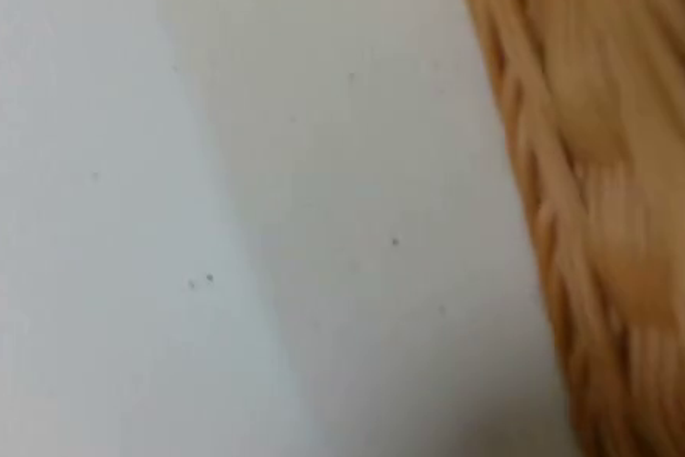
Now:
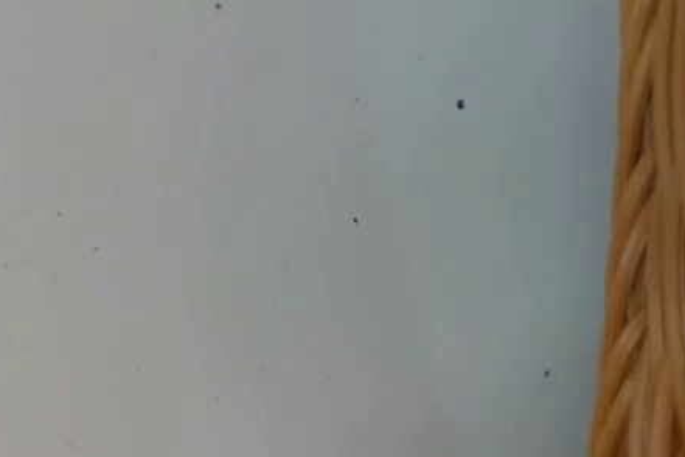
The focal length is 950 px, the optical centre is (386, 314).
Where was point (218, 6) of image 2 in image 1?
out of view
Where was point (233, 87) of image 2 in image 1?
out of view
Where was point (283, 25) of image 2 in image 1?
out of view
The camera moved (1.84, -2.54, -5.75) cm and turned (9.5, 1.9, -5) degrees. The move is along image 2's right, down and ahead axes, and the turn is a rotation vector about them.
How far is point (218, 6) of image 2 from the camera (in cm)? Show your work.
Same point in image 1: out of view, so can't triangulate
Depth: about 20.7 cm
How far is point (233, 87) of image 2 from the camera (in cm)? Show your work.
Same point in image 1: out of view, so can't triangulate
Depth: about 20.6 cm
